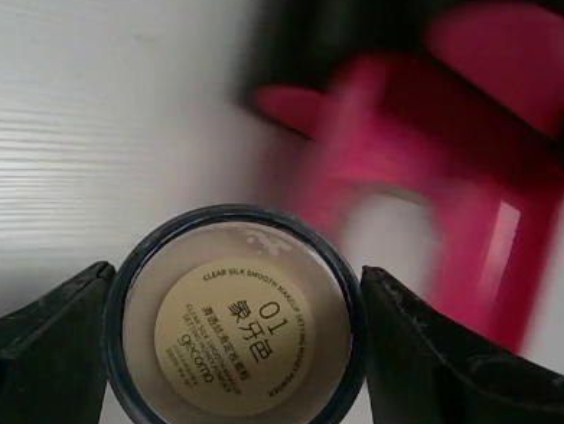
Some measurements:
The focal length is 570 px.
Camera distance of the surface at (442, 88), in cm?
Roughly 29.3 cm

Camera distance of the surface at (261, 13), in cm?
Roughly 32.5 cm

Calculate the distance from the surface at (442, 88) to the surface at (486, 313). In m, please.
Roughly 0.130 m

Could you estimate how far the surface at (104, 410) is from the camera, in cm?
Roughly 26.1 cm

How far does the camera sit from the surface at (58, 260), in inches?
Roughly 9.9 in

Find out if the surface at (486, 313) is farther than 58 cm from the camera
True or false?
False

